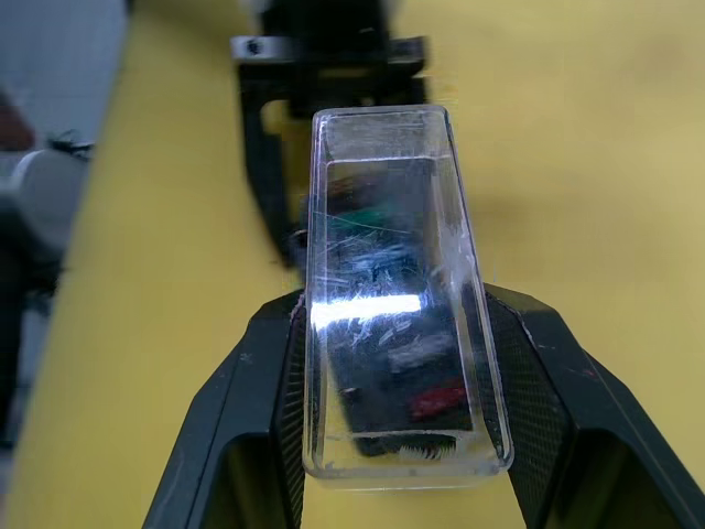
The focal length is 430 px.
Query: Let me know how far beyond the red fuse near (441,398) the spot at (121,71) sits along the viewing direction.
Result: approx. 5.8 inches
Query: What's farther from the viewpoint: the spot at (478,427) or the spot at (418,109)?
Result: the spot at (418,109)
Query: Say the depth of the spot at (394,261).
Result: approx. 4.0 inches
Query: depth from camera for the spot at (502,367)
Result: approx. 3.1 inches
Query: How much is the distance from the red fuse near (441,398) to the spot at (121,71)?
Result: approx. 9.5 inches
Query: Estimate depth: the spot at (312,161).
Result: approx. 4.6 inches
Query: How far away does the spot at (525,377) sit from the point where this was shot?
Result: approx. 2.7 inches
